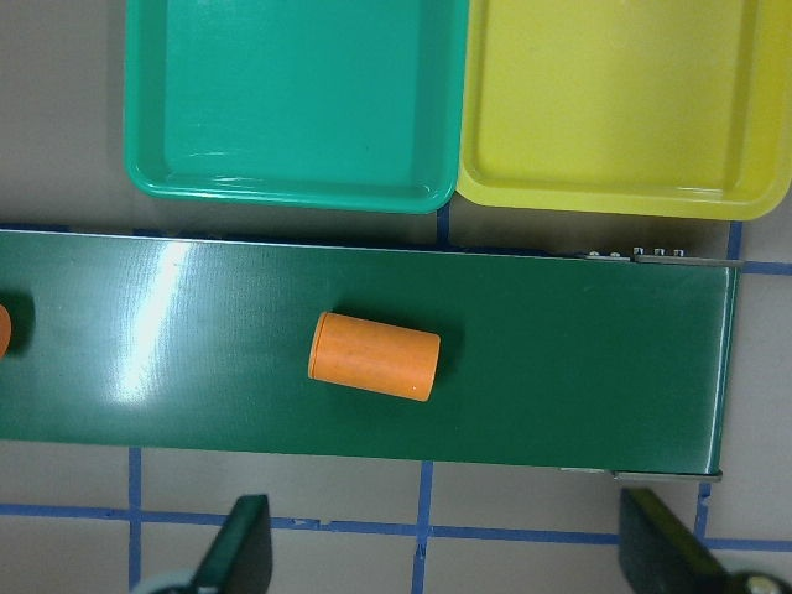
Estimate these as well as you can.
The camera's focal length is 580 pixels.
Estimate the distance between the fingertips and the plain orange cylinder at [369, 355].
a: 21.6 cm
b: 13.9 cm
a

